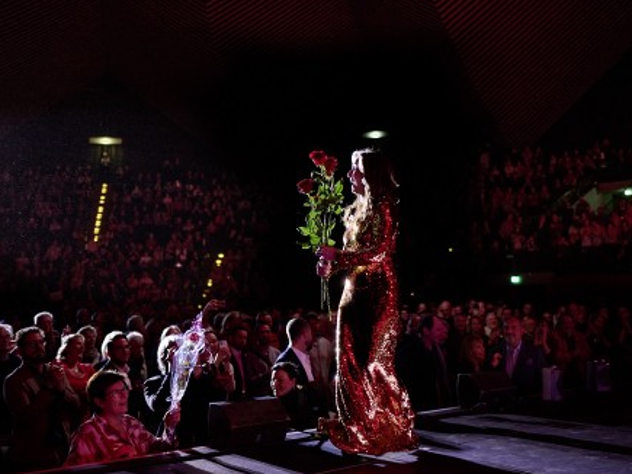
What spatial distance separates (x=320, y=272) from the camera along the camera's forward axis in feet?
13.5

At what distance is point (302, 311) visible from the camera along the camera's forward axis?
1099 centimetres

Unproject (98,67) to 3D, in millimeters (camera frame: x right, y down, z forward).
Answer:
(-5669, -4408, 18098)

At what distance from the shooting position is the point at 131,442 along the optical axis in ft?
13.5

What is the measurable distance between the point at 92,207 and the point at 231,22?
5586 mm

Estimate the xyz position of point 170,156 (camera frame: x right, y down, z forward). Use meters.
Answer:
(-3.98, -2.21, 19.04)

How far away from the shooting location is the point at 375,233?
4377 millimetres

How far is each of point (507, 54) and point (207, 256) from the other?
7575mm

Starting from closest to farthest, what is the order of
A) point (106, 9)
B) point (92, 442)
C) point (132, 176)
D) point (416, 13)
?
point (92, 442)
point (416, 13)
point (106, 9)
point (132, 176)

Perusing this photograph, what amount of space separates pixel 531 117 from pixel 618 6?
2.90 m

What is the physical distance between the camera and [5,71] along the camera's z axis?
15.3 metres

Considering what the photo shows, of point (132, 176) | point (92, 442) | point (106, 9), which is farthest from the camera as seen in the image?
point (132, 176)

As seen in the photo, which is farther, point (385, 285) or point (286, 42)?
point (286, 42)

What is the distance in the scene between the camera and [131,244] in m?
15.1

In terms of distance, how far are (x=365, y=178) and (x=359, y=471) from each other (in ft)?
5.82

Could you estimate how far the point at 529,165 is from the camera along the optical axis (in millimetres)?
15464

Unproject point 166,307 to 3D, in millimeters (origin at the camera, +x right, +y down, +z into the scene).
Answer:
(-2725, 1285, 12693)

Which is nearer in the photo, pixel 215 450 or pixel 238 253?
pixel 215 450

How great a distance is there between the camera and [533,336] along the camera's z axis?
8.33 meters

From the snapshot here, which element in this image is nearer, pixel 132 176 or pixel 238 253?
pixel 238 253

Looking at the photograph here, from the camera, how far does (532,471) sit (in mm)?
3874

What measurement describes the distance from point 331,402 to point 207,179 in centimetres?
1242

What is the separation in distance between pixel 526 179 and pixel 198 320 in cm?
1213
